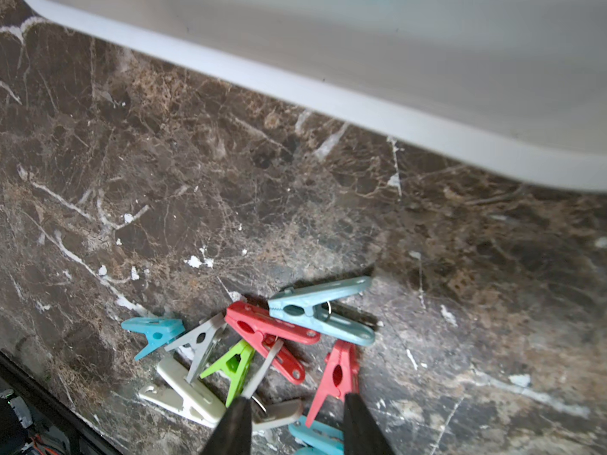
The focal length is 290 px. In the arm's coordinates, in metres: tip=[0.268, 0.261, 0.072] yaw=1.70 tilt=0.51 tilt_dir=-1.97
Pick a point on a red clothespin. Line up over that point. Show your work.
Red clothespin: at (338, 383)
Going straight down, the gripper lands at: (342, 339)
Gap right in the picture ≈ -0.002 m
Gap up in the picture ≈ -0.025 m
Picture right, in the arm's axes = (cos(yaw), sin(yaw)) = (cos(1.70), sin(1.70)) = (-0.129, 0.992)
Picture up, in the arm's axes = (-sin(yaw), cos(yaw)) = (-0.992, -0.129)
Move = gap right × picture right + gap up × picture up = -0.002 × (-0.129, 0.992) + (-0.025) × (-0.992, -0.129) = (0.025, 0.001) m
Target = tip + move = (0.268, 0.261) + (0.025, 0.001) = (0.293, 0.262) m
Distance to move = √(0.025² + 0.001²) = 0.025 m
Lined up before moving (within 0.02 m)? 0.025 ≥ 0.02, so no
